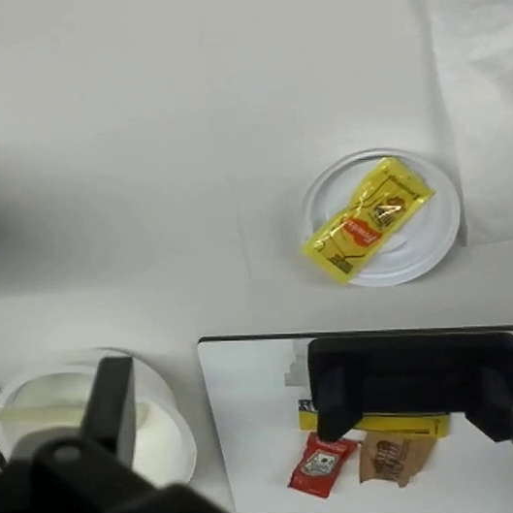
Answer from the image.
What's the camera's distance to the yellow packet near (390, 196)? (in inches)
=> Estimated at 17 inches.
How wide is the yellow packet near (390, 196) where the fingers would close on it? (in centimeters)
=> 3 centimeters, roughly.
